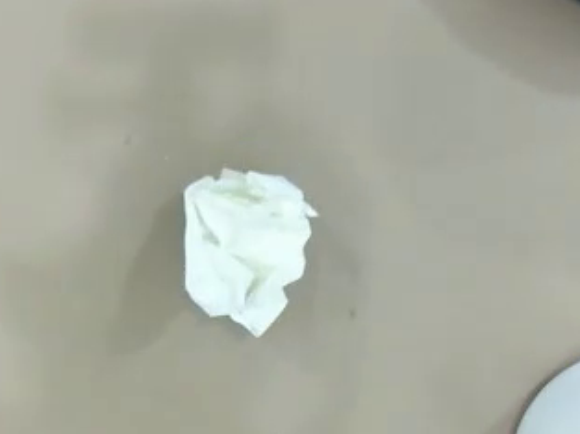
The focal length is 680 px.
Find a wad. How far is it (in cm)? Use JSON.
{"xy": [247, 245], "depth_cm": 27.2}
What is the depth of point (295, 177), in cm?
28.7
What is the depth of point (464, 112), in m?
0.290
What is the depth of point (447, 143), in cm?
29.3
